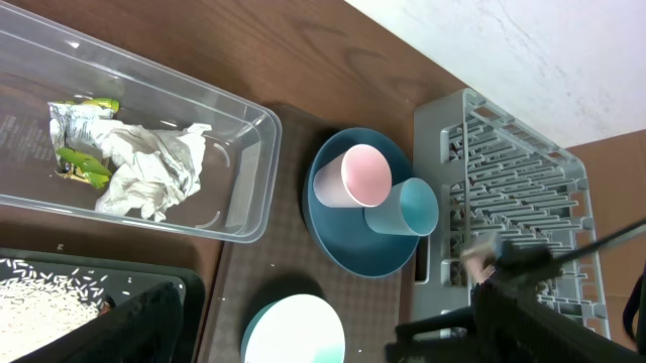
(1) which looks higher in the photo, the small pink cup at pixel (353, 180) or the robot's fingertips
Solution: the small pink cup at pixel (353, 180)
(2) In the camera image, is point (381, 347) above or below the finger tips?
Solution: below
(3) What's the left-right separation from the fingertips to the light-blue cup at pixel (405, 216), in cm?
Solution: 10.7 centimeters right
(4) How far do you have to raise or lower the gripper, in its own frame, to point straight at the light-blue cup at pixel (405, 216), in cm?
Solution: 16.2 centimeters down
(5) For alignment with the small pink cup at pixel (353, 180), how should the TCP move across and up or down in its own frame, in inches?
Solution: 1.3 inches right; 3.7 inches down
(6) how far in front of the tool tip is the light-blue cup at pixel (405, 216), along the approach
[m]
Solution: 0.304 meters
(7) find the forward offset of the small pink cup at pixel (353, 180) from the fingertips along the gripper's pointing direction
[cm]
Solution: 27.4 centimeters
